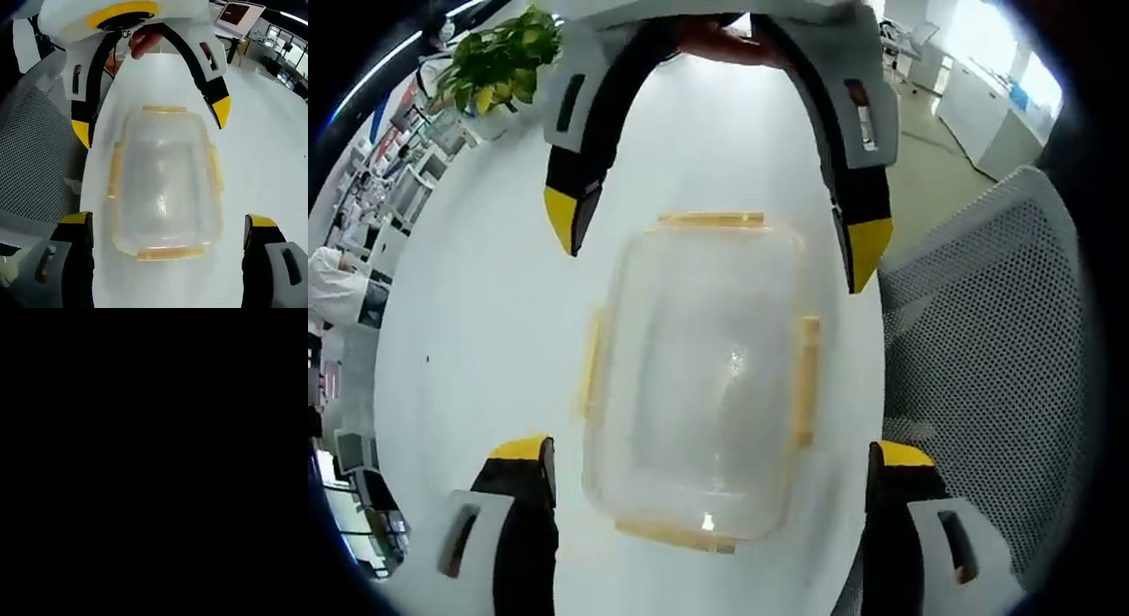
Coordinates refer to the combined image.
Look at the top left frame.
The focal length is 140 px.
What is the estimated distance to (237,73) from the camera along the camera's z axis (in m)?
0.422

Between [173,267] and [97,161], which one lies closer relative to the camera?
[173,267]

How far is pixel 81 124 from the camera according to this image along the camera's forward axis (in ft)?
0.395

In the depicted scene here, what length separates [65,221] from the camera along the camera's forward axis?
0.254 feet

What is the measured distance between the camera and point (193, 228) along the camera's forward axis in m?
0.170

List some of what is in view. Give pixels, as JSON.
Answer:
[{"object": "chair", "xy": [26, 167]}]

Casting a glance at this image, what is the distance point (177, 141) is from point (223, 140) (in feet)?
0.307

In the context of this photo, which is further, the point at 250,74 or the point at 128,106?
the point at 250,74

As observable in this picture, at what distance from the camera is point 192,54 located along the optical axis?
0.263 ft

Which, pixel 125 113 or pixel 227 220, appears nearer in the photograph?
pixel 227 220

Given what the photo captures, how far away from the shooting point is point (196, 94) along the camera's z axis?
0.316 meters

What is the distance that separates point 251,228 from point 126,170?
18.7cm

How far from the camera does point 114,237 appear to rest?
16.5cm

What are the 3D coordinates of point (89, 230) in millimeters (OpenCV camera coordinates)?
(-49, 56, 81)

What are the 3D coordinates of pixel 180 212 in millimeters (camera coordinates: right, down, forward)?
(37, 85, 183)

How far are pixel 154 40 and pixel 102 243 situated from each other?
25.4cm

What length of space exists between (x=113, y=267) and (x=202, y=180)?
19.8 cm

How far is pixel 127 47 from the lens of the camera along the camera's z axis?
25.19 inches
